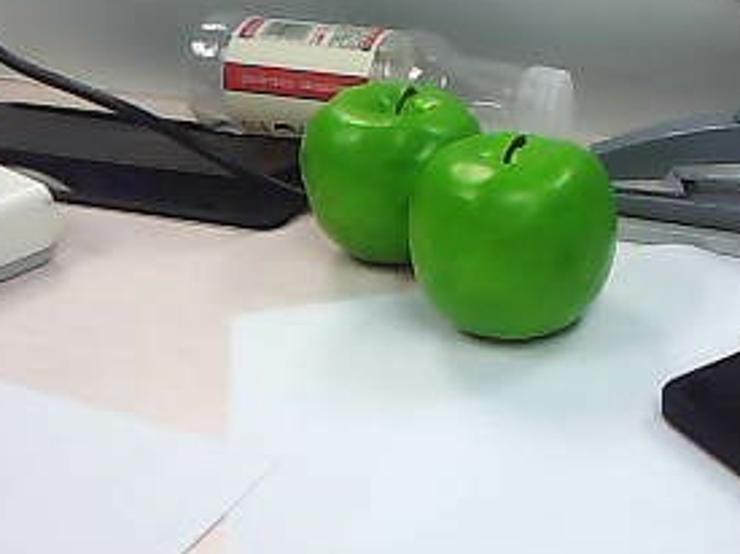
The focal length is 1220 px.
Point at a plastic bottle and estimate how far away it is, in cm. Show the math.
Position in the image: (267, 71)
Edge pixels: (192, 73), (568, 76)
Size in the image = √((568 - 192)² + (76 - 73)²) = 376 px
Physical size ≈ 20.3 cm
Depth = focal length · physical size / size in the image = 1220 · 20.3 / 376 = 65.9 cm
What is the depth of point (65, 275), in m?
0.543
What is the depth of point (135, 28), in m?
0.747
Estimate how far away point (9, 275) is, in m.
0.541
